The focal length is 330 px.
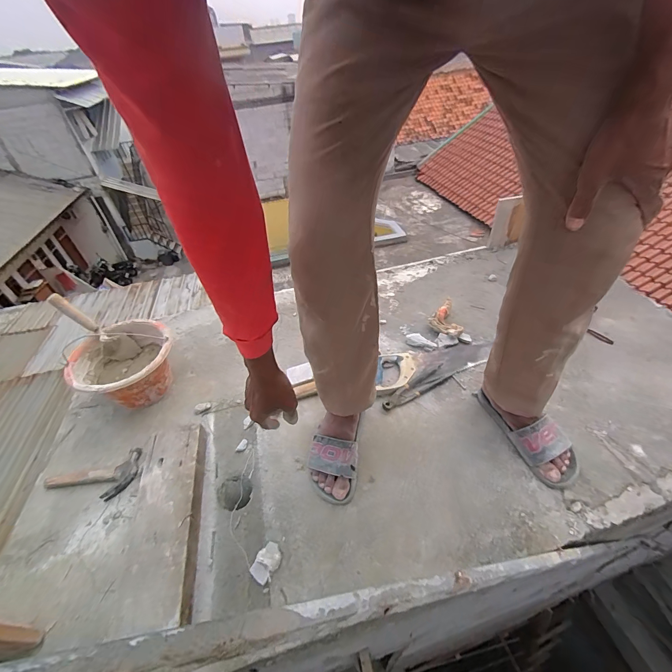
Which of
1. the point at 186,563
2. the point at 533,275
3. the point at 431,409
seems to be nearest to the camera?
the point at 533,275

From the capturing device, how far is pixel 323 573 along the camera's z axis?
0.62 metres

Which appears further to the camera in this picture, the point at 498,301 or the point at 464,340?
the point at 498,301

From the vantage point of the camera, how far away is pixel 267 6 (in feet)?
1.88

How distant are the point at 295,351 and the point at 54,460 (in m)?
0.68

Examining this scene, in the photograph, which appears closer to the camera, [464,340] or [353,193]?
[353,193]

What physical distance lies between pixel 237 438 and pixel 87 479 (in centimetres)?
34.6

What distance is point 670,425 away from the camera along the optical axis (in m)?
0.76

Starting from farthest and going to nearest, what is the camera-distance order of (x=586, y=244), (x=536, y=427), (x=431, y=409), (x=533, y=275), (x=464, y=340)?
(x=464, y=340) > (x=431, y=409) > (x=536, y=427) > (x=533, y=275) > (x=586, y=244)

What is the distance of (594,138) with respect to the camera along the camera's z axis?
38.0cm

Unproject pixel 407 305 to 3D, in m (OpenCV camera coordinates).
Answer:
(0.257, -0.108, 1.178)

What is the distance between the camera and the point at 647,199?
0.40m

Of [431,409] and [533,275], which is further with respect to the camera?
[431,409]

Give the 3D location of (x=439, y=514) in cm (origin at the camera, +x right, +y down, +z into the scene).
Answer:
(21.7, 37.4, 68.9)

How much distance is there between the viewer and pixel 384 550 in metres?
0.65

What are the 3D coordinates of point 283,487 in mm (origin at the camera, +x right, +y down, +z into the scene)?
(-120, 344, 748)

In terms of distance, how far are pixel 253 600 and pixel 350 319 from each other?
537mm

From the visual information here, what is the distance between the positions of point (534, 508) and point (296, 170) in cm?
76.5

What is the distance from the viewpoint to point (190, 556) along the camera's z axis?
622 mm

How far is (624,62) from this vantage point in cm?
34.3

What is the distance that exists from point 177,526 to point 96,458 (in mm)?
359

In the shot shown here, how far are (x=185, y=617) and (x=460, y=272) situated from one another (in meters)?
1.27

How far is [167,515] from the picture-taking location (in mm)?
662
